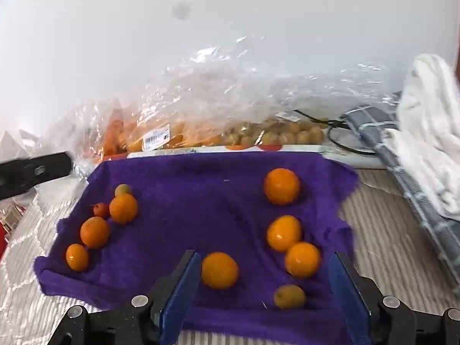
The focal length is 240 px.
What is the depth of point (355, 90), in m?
0.28
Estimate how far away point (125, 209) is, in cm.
25.5
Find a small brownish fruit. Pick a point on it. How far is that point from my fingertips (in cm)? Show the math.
Where the fingertips would meet: at (267, 258), depth ~ 12.9 cm
Small brownish fruit: at (290, 296), depth ~ 17.8 cm
Ahead = object depth - fingertip depth = 17.8 - 12.9 = 4.9 cm
Right of the fingertips ~ 1.9 cm
Down from the fingertips ~ 4.7 cm
Distance = sqrt(ahead**2 + right**2 + down**2) = sqrt(4.9**2 + 1.9**2 + 4.7**2) = 7.1 cm
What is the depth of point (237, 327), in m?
0.17
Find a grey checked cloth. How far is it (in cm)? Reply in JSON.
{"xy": [453, 239], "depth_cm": 18.9}
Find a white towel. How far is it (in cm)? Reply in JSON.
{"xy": [449, 147], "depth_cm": 20.7}
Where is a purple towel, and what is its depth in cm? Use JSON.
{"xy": [203, 201], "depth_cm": 28.8}
